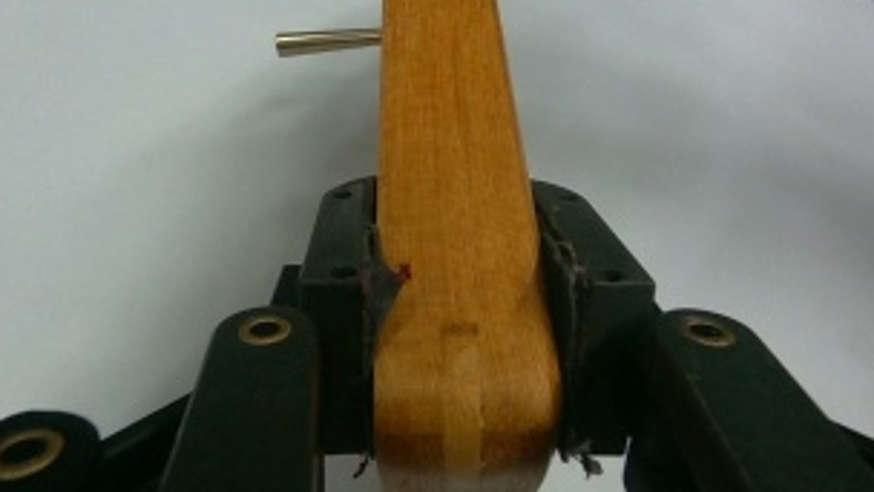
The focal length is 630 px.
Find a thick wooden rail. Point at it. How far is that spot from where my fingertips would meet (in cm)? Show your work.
Where the fingertips would meet: pixel (447, 224), depth ≈ 11.2 cm
Thick wooden rail: pixel (464, 363), depth ≈ 7.2 cm
Ahead = object depth - fingertip depth = 7.2 - 11.2 = -4.0 cm
Right of the fingertips ≈ -0.1 cm
Down from the fingertips ≈ 1.5 cm
Straight-line distance = √(ahead² + right² + down²) = √((-4.0)² + (-0.1)² + 1.5²) = 4.3 cm
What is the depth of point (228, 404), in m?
0.061
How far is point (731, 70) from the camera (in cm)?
32.9
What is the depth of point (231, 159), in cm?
23.7
